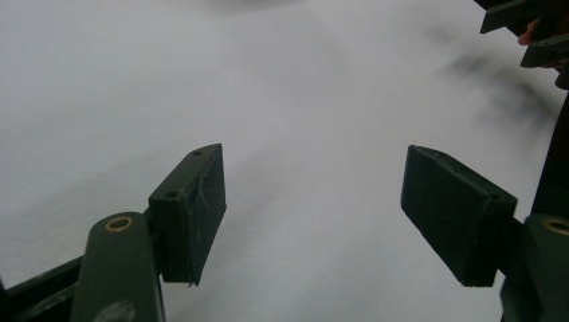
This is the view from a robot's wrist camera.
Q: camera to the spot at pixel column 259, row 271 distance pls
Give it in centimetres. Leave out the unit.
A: 14.1
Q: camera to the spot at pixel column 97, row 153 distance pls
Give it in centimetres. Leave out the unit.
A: 14.0
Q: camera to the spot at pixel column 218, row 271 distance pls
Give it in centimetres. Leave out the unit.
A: 13.4
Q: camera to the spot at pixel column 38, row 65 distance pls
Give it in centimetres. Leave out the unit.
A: 15.1
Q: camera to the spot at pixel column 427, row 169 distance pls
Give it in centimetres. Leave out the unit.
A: 9.2
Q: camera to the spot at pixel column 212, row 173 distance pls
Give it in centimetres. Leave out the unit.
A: 9.1
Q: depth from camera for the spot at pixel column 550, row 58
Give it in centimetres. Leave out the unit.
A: 26.0
